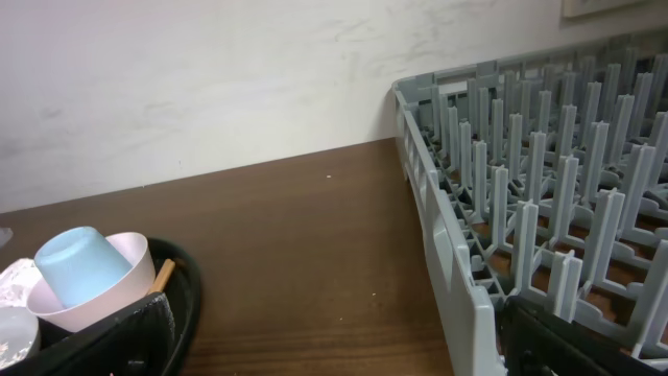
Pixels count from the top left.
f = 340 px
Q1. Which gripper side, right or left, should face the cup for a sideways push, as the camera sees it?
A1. left

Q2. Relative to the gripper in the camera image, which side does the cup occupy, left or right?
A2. left

